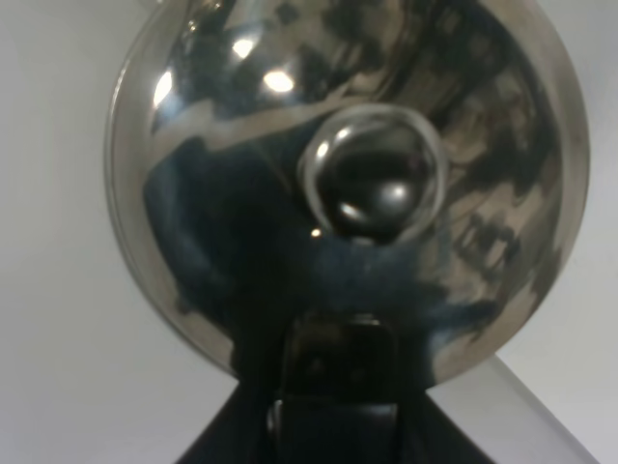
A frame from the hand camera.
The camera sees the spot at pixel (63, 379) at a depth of 35.6 cm.
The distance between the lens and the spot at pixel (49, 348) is 35.2 cm.
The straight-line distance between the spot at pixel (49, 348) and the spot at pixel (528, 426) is 29.2 cm.
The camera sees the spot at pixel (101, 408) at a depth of 36.1 cm.
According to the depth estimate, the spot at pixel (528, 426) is 36.1 cm from the camera.
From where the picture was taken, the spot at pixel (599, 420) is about 32.9 cm away.
